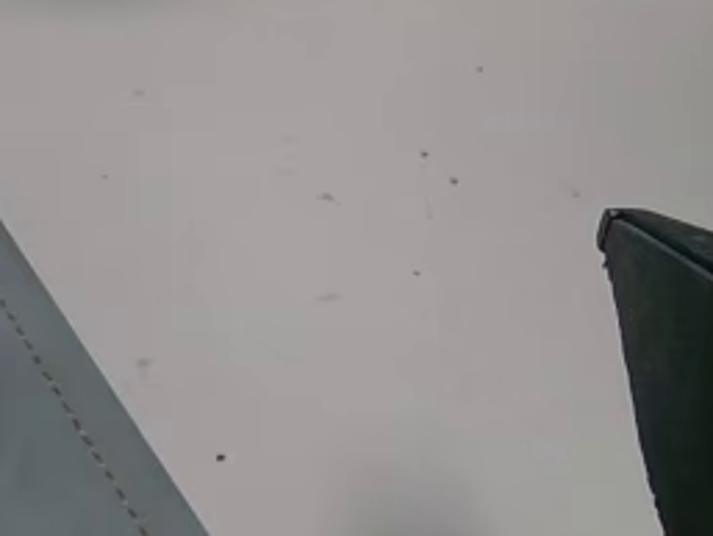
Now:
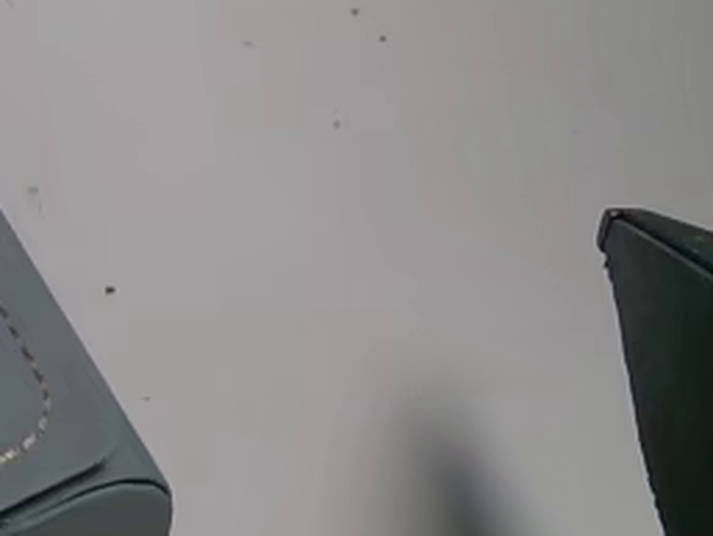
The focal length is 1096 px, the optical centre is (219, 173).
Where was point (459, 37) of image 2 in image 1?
[524, 174]
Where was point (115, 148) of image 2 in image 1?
[211, 315]
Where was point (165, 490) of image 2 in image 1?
out of view
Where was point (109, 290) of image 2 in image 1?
[218, 458]
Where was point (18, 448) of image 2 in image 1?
out of view
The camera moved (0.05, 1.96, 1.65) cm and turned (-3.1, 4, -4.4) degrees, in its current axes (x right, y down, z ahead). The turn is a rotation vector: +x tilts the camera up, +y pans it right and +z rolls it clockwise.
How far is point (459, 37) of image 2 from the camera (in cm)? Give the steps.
In image 1: (524, 174)
Lens distortion: small
Without the rotation = (524, 174) rotated by (3.1, -4, 4.4) degrees = (445, 135)
Disparity in y = 135 - 37 = 98 px
Pixels from centre = 135 - 173 = -38 px
Depth = (focal length * move down - pixels from centre * move ahead) / disparity = (1096 * 1.96 - (-38) * 1.65) / 98 = (2148.16 - (-62.7)) / 98 = 2210.86 / 98 = 22.6 cm
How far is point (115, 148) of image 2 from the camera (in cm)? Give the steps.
In image 1: (211, 315)
Lens distortion: small
Without the rotation = (211, 315) rotated by (3.1, -4, 4.4) degrees = (126, 252)
Disparity in y = 252 - 148 = 104 px
Pixels from centre = 252 - 173 = 79 px
Depth = (focal length * move down - pixels from centre * move ahead) / disparity = (1096 * 1.96 - 79 * 1.65) / 104 = (2148.16 - 130.35) / 104 = 2017.81 / 104 = 19.4 cm
